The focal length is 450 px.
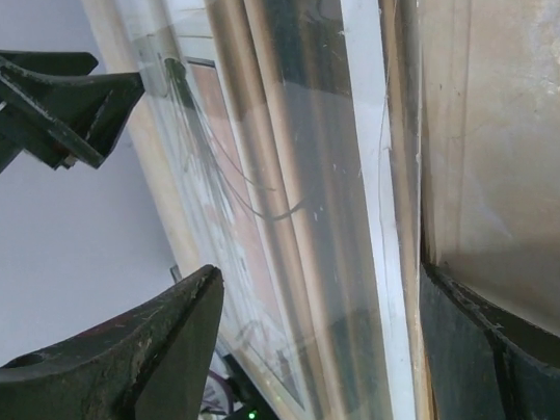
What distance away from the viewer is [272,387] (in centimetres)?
41.7

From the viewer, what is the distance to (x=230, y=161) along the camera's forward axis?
0.273 m

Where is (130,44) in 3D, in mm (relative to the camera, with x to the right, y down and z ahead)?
(-121, -136, 384)

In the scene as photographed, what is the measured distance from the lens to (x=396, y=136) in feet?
0.438

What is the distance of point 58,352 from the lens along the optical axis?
8.3 cm

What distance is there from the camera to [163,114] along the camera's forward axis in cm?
38.1

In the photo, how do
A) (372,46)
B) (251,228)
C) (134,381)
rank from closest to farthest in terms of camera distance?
(134,381), (372,46), (251,228)

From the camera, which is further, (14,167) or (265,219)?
(14,167)

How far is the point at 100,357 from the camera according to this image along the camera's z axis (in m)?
0.077

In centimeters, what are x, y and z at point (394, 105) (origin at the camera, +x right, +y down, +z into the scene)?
(3.4, -3.1, 12.9)

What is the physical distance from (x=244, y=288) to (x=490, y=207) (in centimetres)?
27.1

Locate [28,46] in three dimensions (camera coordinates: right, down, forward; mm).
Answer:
(-284, -187, 544)

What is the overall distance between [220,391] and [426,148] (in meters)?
0.500

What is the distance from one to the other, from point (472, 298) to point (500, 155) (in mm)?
36

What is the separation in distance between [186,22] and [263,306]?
197 millimetres

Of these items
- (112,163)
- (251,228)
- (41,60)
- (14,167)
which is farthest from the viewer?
(112,163)

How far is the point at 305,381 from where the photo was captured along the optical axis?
12.28 inches

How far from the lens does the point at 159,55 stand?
31.9cm

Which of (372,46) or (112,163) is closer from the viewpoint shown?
(372,46)

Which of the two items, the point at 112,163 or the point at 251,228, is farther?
the point at 112,163

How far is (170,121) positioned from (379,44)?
267 millimetres

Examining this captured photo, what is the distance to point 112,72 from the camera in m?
0.502

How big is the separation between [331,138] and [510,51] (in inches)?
3.18
